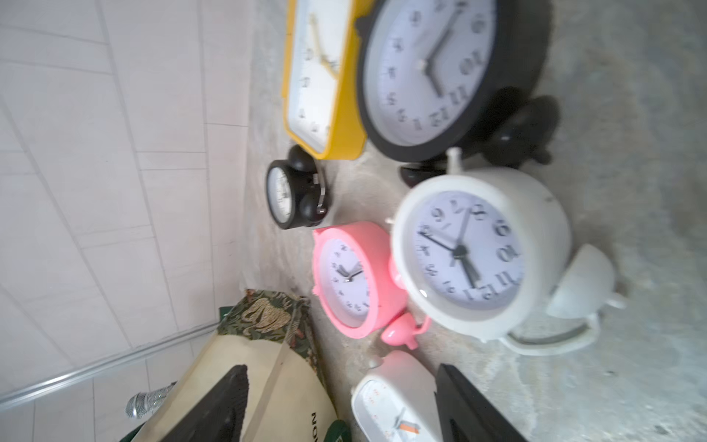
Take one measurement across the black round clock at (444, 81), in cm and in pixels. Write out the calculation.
Actual size ≈ 10.8 cm
Edges: (356, 81), (537, 81)
Size in the image = 537 − 356 = 181 px
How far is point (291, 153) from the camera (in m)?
0.279
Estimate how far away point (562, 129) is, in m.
0.123
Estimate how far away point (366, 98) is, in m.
0.177
